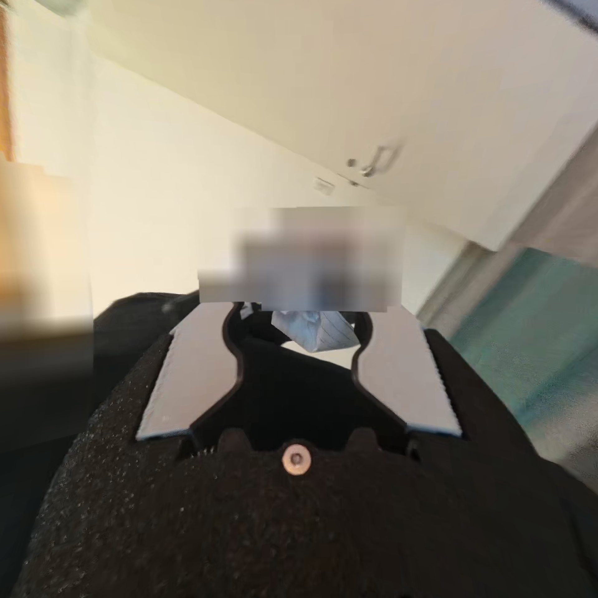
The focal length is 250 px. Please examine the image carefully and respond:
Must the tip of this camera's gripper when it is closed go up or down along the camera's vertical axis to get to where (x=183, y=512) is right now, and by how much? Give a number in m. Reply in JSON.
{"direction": "down", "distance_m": 0.052}

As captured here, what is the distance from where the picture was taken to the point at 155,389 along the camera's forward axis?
70 mm

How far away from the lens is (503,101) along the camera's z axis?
3.828 feet

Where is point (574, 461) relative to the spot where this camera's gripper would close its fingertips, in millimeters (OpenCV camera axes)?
(892, 539, 660)

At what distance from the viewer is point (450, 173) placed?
130.0cm

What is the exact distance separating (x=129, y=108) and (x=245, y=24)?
0.767m

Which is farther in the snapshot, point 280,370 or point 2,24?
point 2,24

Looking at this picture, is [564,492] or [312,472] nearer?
[312,472]

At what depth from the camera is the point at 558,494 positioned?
0.471 feet

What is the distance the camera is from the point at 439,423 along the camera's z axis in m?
0.063

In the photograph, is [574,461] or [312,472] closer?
[312,472]

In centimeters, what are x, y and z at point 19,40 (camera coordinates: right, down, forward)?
(-145.5, -134.4, 130.5)

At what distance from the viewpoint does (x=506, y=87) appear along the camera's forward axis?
1.147 metres

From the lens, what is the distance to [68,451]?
18.0 cm

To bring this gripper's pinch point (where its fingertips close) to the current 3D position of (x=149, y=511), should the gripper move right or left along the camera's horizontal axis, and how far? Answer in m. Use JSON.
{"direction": "left", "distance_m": 0.026}

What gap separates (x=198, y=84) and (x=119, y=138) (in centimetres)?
59.6

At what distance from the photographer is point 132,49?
1.229 m

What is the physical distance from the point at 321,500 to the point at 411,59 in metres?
1.640

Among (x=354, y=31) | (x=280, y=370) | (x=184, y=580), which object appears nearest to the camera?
(x=184, y=580)

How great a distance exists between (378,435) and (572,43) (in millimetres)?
1905

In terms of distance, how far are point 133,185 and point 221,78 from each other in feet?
2.699

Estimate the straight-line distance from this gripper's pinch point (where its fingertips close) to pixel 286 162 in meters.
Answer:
1.525

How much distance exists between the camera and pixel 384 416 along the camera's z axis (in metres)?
0.065

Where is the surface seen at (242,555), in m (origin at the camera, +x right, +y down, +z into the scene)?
(-0.009, 0.041, 0.040)

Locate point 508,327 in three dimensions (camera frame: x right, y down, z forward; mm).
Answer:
(1007, 137, 1205)

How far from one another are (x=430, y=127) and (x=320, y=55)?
2.037 feet

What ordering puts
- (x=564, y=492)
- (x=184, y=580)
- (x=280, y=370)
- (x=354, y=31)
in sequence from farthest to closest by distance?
1. (x=354, y=31)
2. (x=280, y=370)
3. (x=564, y=492)
4. (x=184, y=580)
